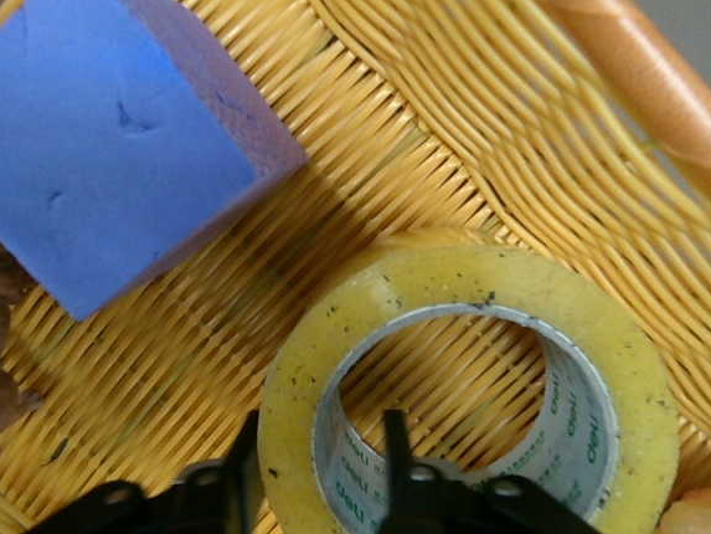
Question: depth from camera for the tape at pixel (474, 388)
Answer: 17.5 centimeters

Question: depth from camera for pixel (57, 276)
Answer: 11.3 centimeters

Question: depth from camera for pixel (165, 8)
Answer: 12.2 centimeters

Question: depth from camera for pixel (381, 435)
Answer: 18.0 centimeters

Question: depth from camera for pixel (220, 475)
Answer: 11.9 centimeters

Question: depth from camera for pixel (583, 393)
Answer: 13.5 centimeters

